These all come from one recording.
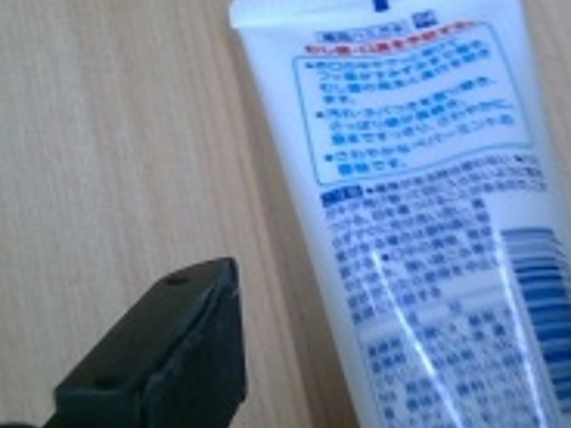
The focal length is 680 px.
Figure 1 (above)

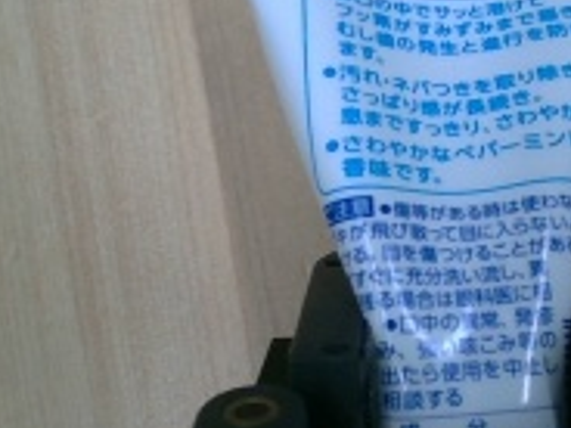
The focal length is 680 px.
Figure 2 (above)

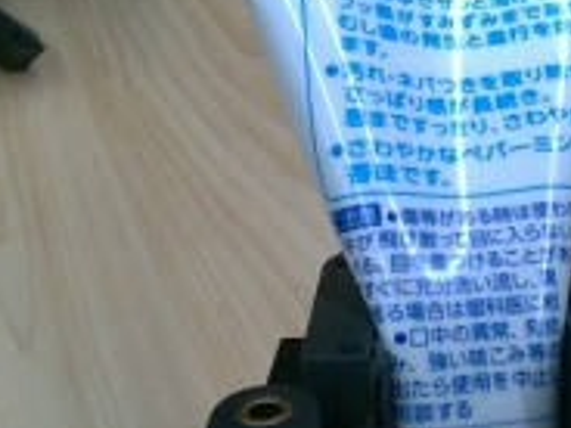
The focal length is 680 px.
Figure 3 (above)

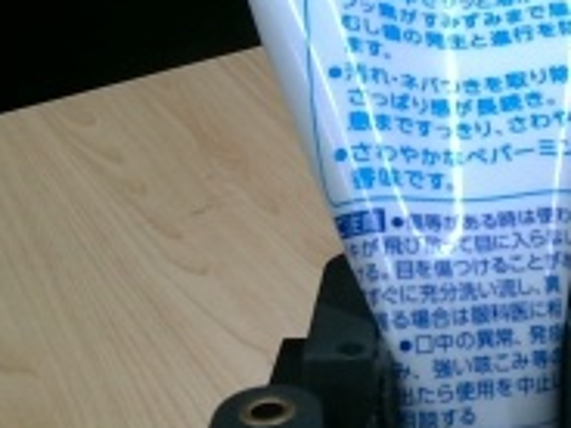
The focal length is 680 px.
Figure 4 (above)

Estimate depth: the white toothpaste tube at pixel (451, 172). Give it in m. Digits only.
0.083
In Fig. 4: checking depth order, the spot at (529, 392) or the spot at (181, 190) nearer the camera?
spot at (529, 392)
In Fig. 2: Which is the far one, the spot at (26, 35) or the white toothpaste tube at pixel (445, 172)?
spot at (26, 35)
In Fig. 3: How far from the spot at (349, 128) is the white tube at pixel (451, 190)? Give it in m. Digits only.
0.015
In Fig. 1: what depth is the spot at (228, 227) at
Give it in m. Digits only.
0.143
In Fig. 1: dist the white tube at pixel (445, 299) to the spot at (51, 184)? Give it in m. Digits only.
0.085
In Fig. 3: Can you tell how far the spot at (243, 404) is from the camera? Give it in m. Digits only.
0.073
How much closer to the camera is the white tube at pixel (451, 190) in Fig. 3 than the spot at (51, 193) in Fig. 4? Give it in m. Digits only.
0.348
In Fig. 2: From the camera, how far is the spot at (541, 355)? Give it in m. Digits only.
0.077
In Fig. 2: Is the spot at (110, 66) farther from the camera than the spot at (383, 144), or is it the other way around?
spot at (110, 66)
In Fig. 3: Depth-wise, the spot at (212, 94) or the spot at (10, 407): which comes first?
spot at (10, 407)
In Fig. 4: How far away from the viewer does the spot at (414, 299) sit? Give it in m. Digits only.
0.082
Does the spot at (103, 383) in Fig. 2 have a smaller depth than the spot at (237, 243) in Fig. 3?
Yes.
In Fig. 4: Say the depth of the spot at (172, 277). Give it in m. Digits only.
0.378
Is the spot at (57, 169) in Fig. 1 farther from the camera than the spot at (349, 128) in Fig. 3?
Yes.
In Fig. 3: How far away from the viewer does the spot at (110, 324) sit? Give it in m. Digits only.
0.250
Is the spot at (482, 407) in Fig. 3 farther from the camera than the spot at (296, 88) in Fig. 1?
No.
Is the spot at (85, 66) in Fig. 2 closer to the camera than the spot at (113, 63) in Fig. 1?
Yes.
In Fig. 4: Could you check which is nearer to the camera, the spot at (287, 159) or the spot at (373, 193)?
spot at (373, 193)
